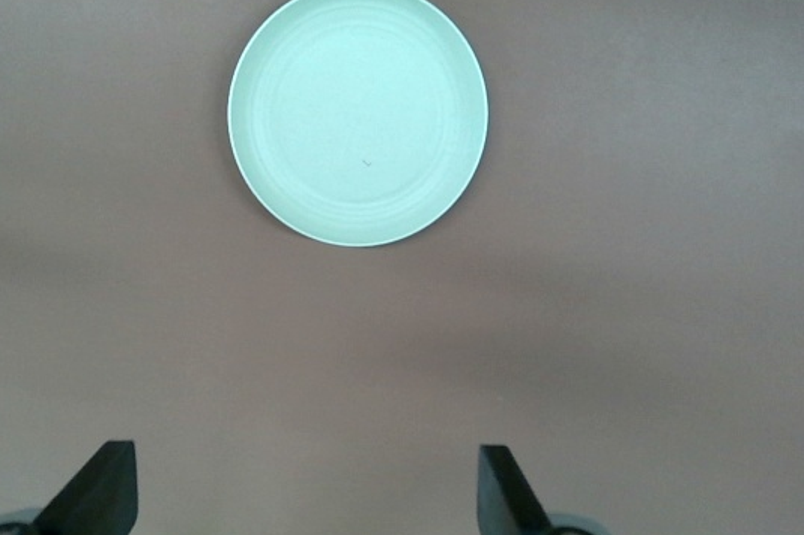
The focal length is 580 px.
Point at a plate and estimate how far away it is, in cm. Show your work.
Location: (358, 104)
Endpoints: (229, 114), (487, 114)
Size in the image = 487 − 229 = 258 px
Actual size ≈ 22.5 cm
Distance from the camera = focal length × actual size / size in the image = 580 × 22.5 / 258 = 50.6 cm
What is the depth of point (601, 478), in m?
0.609
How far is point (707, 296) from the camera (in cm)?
56.4
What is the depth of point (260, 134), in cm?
51.7
